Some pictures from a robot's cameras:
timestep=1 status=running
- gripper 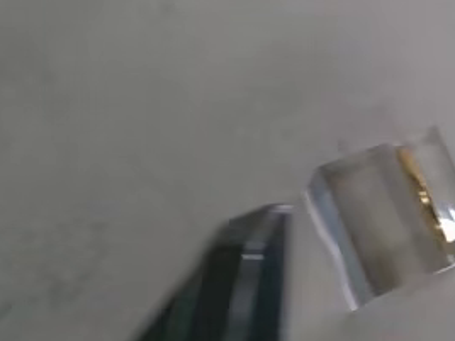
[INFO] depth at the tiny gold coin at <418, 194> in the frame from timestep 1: 14.2 cm
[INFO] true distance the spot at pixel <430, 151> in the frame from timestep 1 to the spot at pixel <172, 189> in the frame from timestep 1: 6.0 cm
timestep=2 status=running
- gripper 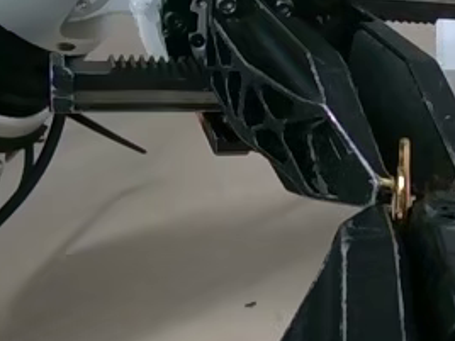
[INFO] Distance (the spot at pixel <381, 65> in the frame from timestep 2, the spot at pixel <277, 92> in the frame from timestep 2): 3.1 cm
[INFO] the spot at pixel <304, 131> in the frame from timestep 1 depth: 15.6 cm
